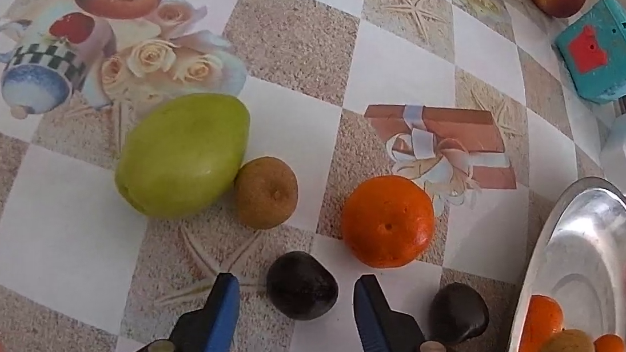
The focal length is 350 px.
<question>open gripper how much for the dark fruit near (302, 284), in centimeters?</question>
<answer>2.7 centimeters.</answer>
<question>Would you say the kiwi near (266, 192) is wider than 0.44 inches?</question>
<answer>Yes.</answer>
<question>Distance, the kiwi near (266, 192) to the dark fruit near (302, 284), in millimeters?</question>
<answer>35 millimeters.</answer>
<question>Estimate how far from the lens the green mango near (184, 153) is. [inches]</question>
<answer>4.1 inches.</answer>
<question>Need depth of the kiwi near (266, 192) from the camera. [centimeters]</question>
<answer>12.3 centimeters.</answer>
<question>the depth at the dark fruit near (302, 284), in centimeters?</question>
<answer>11.8 centimeters.</answer>
